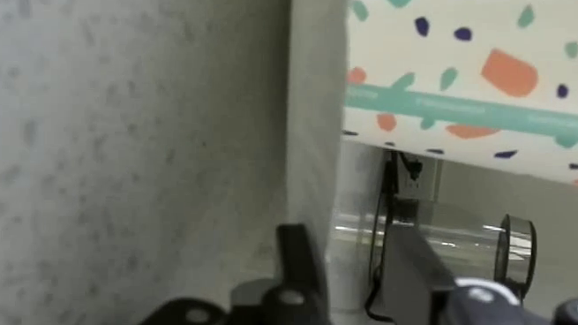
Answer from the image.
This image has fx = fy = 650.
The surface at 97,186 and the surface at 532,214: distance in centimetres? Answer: 127.6
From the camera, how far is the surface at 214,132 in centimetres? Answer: 16.9
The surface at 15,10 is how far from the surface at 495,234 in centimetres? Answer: 105.2
